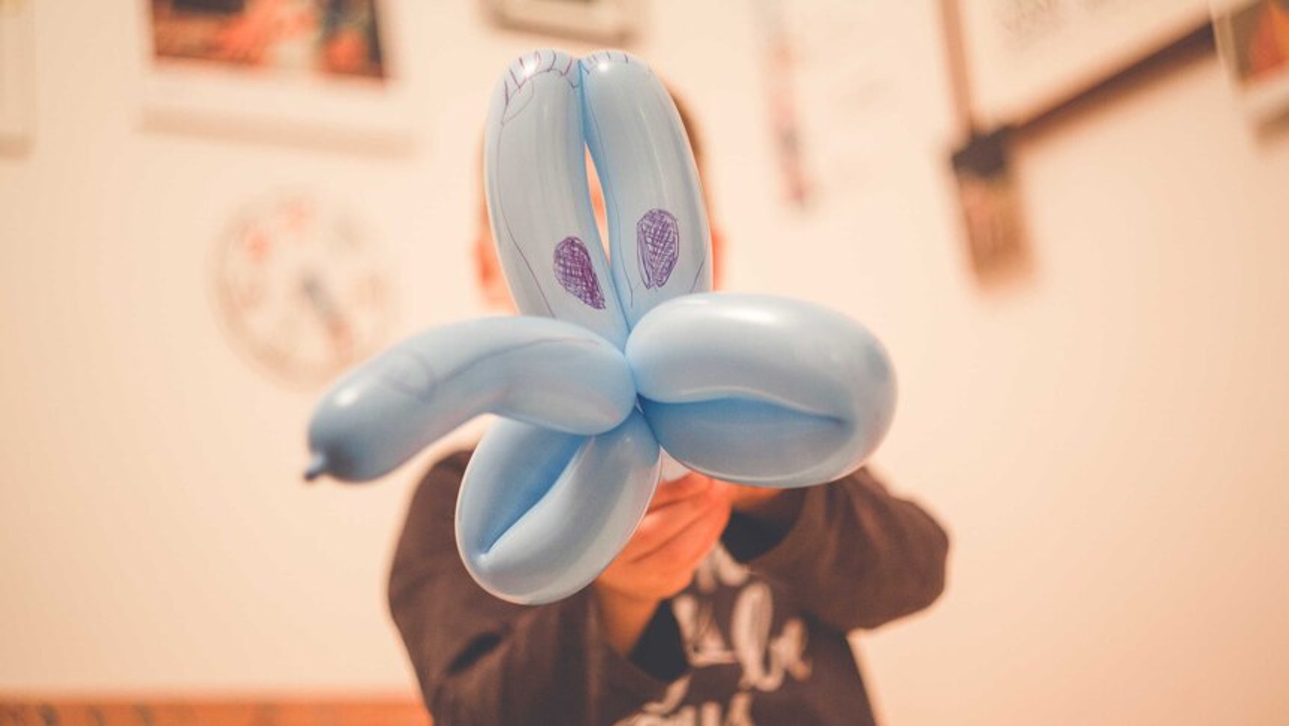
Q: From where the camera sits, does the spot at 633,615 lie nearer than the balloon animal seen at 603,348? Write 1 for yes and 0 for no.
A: 0
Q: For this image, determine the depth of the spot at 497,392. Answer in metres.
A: Looks like 0.612 m.
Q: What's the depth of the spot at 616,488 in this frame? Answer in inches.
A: Its depth is about 26.2 in.
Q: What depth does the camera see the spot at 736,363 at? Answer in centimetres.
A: That's 63.0 cm.
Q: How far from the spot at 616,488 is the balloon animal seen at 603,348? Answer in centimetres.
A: Looks like 7.5 cm.
